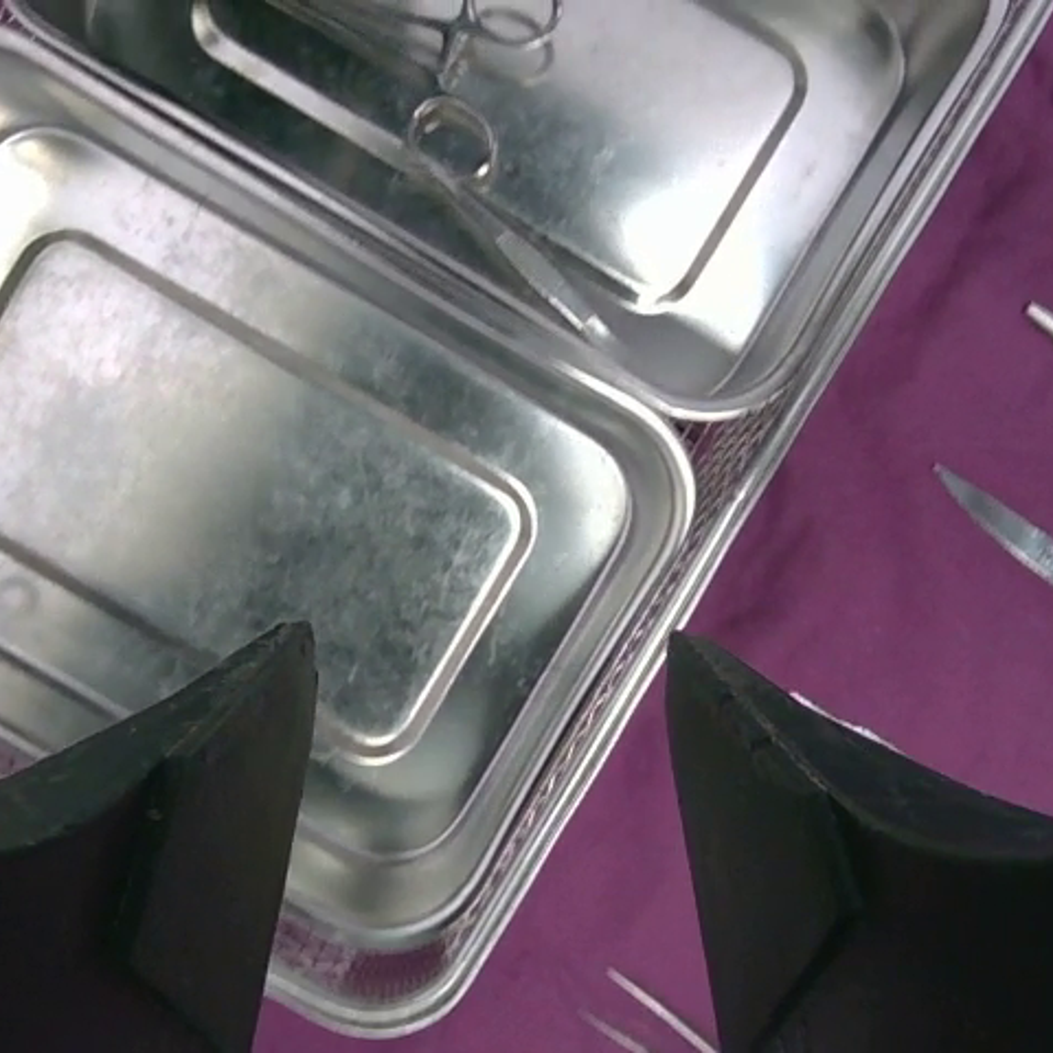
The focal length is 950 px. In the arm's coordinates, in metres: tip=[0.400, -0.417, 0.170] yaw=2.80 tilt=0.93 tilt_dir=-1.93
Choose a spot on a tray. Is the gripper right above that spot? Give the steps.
Tray: pixel (725, 132)
Spot straight below the gripper: (480, 616)
Error right in the image ≈ 0.075 m
Error up in the image ≈ 0.149 m
Image right, in the arm's axes = (cos(yaw), sin(yaw)) = (cos(2.80), sin(2.80)) = (-0.942, 0.335)
Image up, in the arm's axes = (-sin(yaw), cos(yaw)) = (-0.335, -0.942)
Move = error right · image right + error up · image up = 0.075 · (-0.942, 0.335) + 0.149 · (-0.335, -0.942) = (-0.121, -0.115) m
New position = tip + move = (0.400, -0.417) + (-0.121, -0.115) = (0.279, -0.532) m
Distance to move = √((-0.121)² + (-0.115)²) = 0.167 m
Lined up (within 0.02 m)? 0.167 ≥ 0.02, so no
